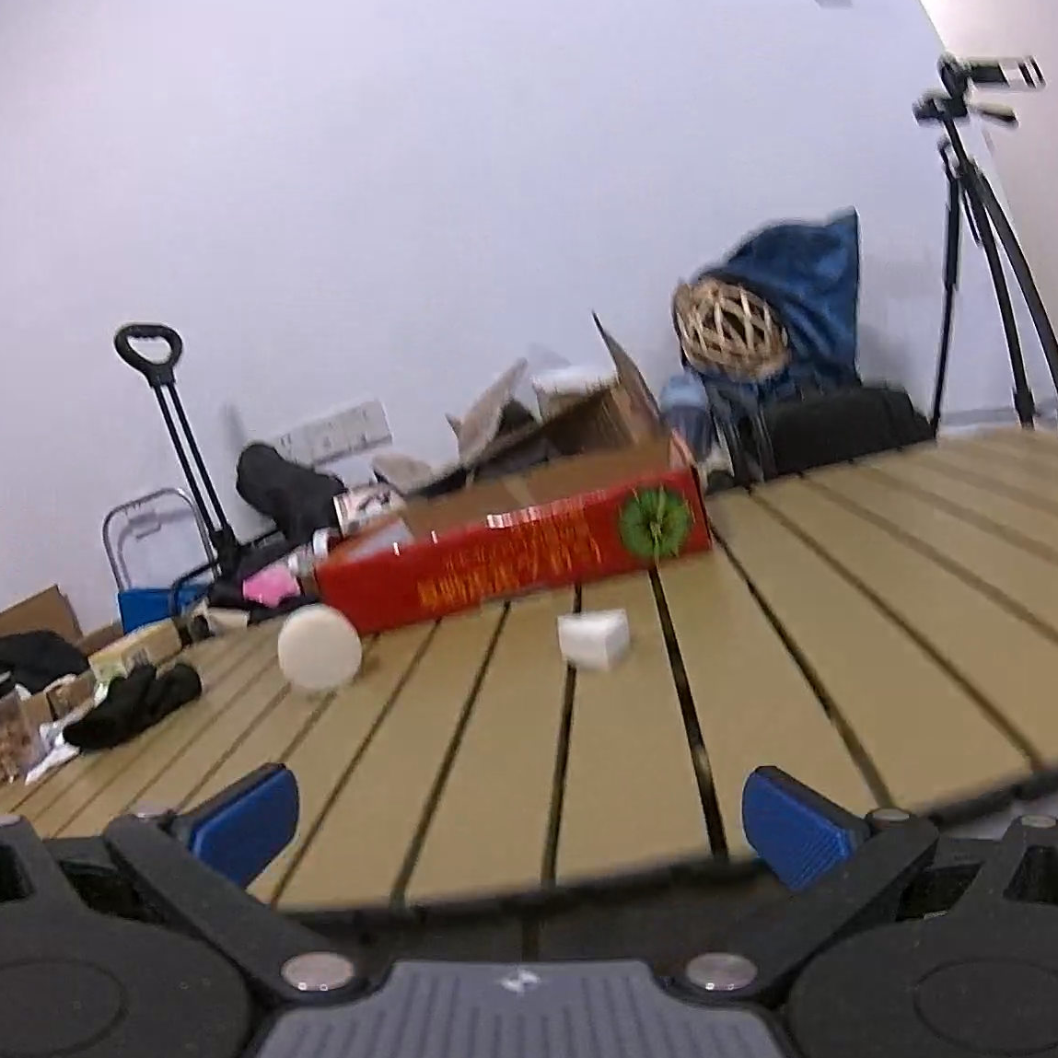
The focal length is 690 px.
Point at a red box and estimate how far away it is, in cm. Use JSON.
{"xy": [595, 516], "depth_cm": 52.6}
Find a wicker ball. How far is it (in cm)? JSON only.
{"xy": [728, 333], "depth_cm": 104.0}
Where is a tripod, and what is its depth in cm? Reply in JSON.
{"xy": [969, 188], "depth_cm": 77.9}
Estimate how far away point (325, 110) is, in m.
1.109
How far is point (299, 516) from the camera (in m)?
1.229
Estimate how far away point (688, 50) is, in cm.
100.1
